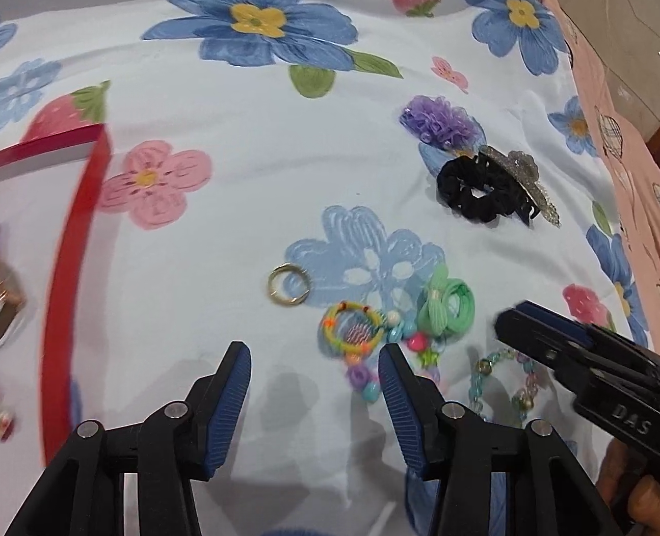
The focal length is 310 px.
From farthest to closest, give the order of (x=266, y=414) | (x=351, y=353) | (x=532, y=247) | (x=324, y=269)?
(x=532, y=247), (x=324, y=269), (x=351, y=353), (x=266, y=414)

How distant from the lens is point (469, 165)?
0.237 m

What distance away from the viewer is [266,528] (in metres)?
0.099

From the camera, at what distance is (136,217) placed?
0.544 ft

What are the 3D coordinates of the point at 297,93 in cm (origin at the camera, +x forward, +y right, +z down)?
(25.9, -2.9, -16.2)

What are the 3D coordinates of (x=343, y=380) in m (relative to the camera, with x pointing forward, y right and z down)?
(0.150, 0.007, 0.056)

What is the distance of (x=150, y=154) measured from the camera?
0.626ft

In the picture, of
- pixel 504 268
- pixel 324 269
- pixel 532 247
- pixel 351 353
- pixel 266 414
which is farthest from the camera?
pixel 532 247

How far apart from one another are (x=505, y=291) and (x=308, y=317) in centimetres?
15.6

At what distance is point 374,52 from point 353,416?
1.463ft

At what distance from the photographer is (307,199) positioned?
20.4cm

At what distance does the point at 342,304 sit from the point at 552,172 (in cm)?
45.2

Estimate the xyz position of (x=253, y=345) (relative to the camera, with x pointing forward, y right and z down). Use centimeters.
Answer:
(14.8, -3.8, 3.8)

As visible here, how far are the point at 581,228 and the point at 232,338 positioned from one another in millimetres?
474

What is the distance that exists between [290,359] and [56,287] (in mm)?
123

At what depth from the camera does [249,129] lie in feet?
0.726

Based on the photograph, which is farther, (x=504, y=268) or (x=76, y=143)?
(x=504, y=268)

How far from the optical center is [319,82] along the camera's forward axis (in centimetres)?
27.7

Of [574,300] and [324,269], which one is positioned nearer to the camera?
[324,269]

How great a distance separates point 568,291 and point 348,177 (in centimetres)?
24.3

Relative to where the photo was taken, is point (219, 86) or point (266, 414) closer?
point (266, 414)

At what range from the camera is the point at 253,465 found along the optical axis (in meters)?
0.115

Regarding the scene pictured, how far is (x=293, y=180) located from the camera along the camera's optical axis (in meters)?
0.208
